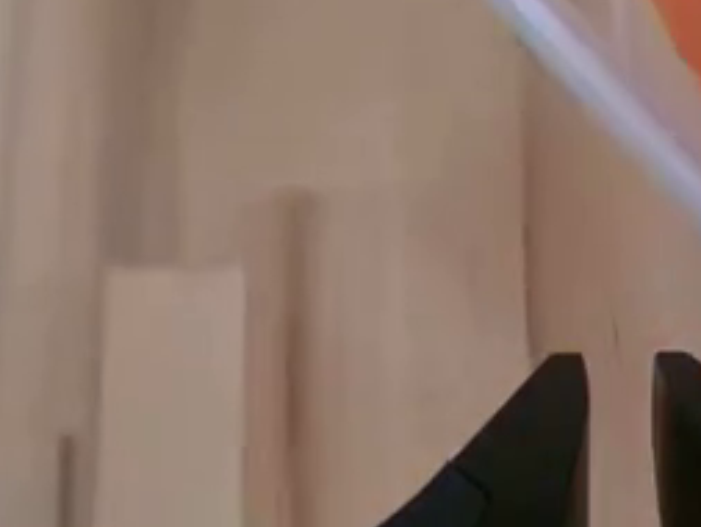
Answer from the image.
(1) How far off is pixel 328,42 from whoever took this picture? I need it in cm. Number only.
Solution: 31.3
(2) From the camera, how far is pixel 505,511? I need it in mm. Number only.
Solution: 66
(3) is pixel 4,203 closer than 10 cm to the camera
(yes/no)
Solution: no
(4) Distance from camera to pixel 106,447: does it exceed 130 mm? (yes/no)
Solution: yes
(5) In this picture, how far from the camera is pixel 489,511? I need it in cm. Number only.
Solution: 6.7
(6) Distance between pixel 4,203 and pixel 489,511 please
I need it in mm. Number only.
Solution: 267
